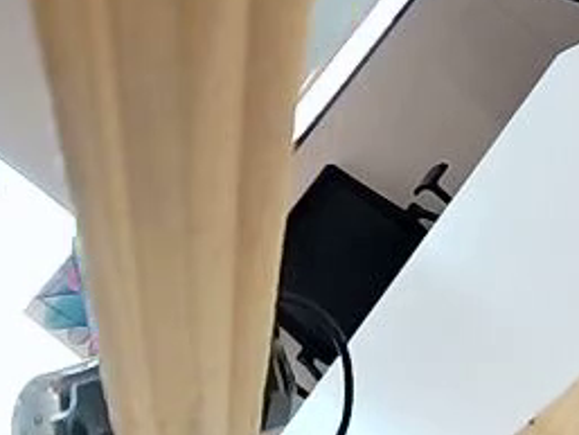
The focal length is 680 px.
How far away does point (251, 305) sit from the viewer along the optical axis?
0.135 metres

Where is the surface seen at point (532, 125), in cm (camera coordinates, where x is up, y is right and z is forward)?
(10.9, 28.3, 79.0)

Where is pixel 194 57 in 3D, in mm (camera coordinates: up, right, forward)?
(22, -13, 93)

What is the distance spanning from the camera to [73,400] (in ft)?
1.134

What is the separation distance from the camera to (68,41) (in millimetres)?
90

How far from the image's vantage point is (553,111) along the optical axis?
2.471 feet

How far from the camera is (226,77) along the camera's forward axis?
0.097 metres

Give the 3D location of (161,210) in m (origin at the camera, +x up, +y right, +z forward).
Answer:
(0.001, -0.021, 0.111)

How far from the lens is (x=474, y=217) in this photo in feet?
2.415

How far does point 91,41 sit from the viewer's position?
0.294 feet

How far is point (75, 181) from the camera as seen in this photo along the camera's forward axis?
10.7 cm

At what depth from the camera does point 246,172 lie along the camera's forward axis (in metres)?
0.111
